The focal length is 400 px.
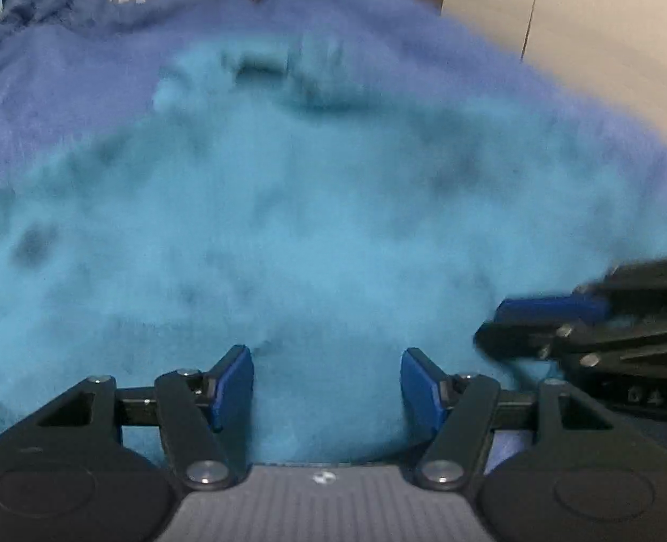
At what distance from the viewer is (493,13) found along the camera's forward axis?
4.824ft

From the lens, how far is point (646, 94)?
0.945 meters

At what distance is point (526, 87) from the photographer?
2.317 feet

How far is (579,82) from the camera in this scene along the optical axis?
1.200 meters

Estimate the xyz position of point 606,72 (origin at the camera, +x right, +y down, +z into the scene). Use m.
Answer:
(0.999, -0.705, 1.066)

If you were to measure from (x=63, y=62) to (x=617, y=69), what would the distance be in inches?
69.03

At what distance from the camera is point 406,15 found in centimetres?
104.4

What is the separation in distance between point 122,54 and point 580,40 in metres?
1.563

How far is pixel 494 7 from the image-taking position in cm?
145.0

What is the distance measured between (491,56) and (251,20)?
0.845 m

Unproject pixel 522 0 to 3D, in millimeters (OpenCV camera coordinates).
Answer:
(824, -1152, 1287)

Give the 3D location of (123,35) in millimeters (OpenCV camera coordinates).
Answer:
(-738, -830, 1091)

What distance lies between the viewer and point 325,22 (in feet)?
3.571

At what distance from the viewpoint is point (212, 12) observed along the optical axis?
1253mm

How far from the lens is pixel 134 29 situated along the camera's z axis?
1.142 metres
